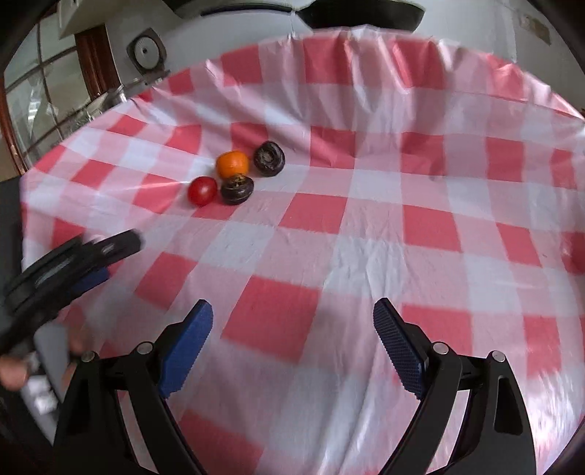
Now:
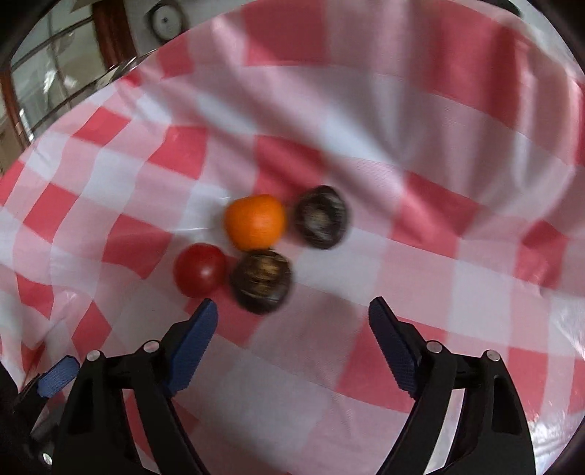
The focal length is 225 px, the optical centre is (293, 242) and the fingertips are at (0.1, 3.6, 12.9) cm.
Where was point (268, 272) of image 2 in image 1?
[240, 178]
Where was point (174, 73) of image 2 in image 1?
[180, 92]
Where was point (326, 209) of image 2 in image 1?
[271, 151]
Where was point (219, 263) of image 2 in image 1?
[213, 184]
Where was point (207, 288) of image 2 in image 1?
[206, 197]
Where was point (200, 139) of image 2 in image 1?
[197, 131]
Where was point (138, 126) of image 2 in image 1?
[153, 126]
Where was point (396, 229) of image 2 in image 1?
[311, 159]
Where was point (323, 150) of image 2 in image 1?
[266, 124]
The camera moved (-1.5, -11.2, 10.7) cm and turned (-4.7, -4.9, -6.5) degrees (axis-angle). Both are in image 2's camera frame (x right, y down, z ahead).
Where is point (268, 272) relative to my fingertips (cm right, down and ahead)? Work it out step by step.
Same point in image 1: (240, 178)
Lens distortion: small
With the camera's turn undone = (240, 178) rotated by (4.7, 4.9, 6.5) degrees = (267, 154)
Shift in y = 154 - 272 = -118 px
Pixels from centre = 154 - 242 = -88 px
Depth = (focal length · move down - pixels from centre · move ahead) / shift = (225 · (-11.2) - (-88) · 10.7) / (-118) = (-2520 - (-941.6)) / (-118) = -1578.4 / (-118) = 13.4 cm
Right of the camera = (x - centre x) · depth / focal length = (268 - 293) · 13.4 / 225 = -1.5 cm
Down from the camera = (y - centre y) · depth / focal length = (272 - 242) · 13.4 / 225 = 1.8 cm
Offset = (right, down, depth) - fingertips = (-1.5, 1.8, 13.4) - (0.1, 3.6, 12.9) = (-1.6, -1.8, 0.5) cm
Would closing now pinch that exact spot? maybe
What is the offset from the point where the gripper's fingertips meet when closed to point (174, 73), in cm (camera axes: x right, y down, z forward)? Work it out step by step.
Same point in image 1: (180, 92)
Lens distortion: too large to triangulate
Depth by eye ≈ 13.7 cm
Right of the camera ≈ -10.6 cm
Down from the camera ≈ -15.1 cm
Offset = (right, down, depth) - fingertips = (-10.6, -15.1, 13.7) - (0.1, 3.6, 12.9) = (-10.7, -18.7, 0.8) cm
Would closing now pinch that exact spot? no
